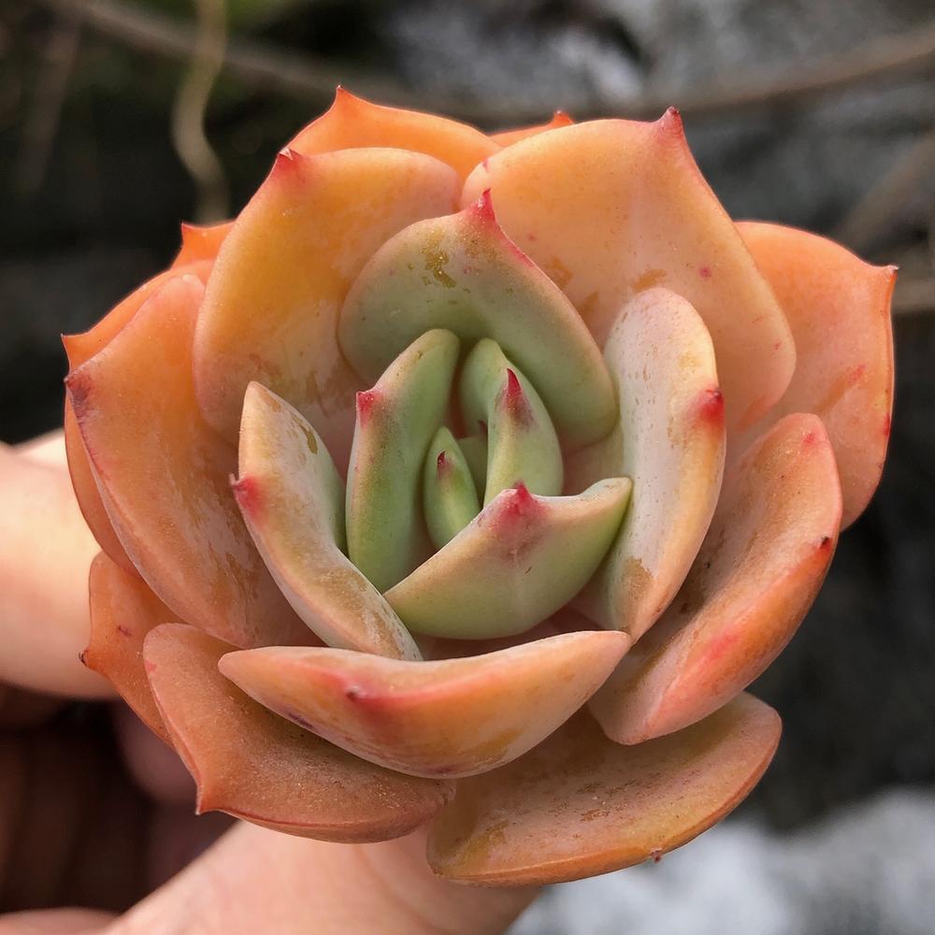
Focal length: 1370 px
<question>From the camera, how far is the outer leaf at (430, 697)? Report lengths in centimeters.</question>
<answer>around 9.0 cm</answer>
